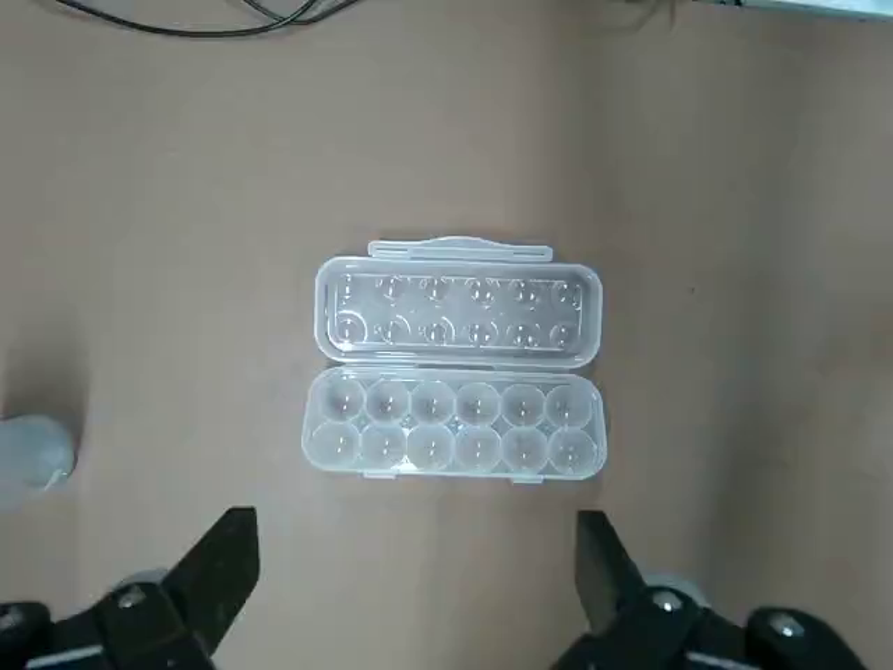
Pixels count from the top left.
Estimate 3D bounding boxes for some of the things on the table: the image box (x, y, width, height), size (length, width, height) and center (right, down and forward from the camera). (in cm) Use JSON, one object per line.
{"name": "clear plastic egg container", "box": [303, 366, 304, 117], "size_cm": [30.6, 10.5, 5.7], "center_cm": [0.9, 9.1, 56.6]}
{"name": "clear plastic egg container", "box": [315, 237, 286, 131], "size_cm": [30.1, 13.0, 2.3], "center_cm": [1.1, -3.2, 57.7]}

